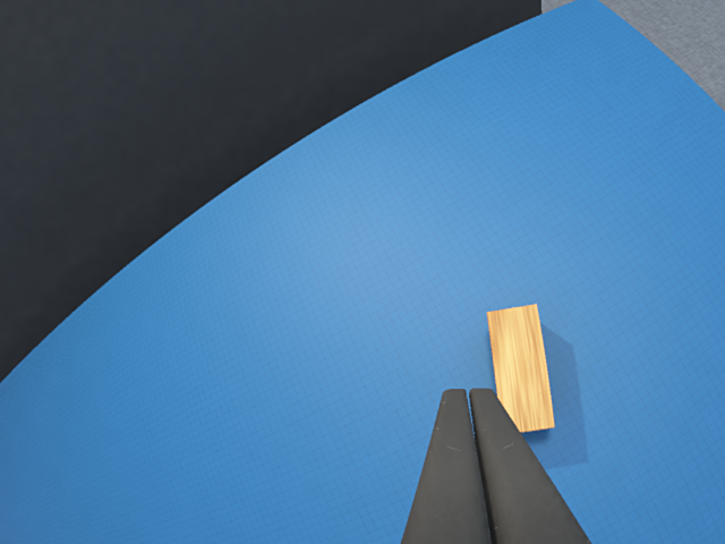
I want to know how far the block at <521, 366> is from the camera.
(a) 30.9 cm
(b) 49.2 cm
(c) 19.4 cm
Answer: (a)
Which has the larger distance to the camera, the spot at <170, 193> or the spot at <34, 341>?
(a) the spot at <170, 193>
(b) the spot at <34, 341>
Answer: (b)
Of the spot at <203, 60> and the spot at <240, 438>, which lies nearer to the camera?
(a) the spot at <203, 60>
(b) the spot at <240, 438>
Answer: (b)
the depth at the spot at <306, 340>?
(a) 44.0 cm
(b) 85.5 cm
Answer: (a)
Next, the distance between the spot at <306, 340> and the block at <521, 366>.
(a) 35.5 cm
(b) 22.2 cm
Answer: (b)
